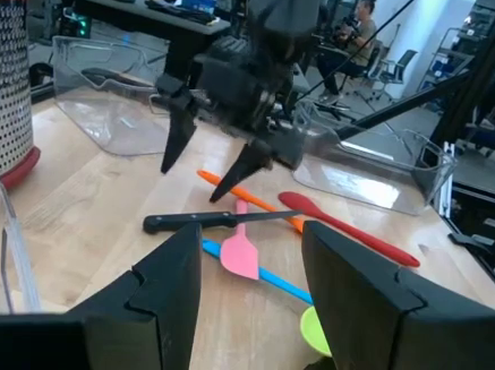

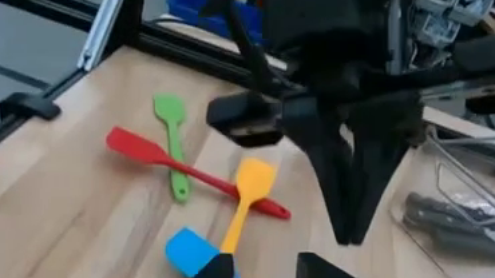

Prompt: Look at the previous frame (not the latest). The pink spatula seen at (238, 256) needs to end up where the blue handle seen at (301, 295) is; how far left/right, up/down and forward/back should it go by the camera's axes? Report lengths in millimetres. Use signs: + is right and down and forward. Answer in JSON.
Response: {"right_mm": 55, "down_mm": 31, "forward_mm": -23}

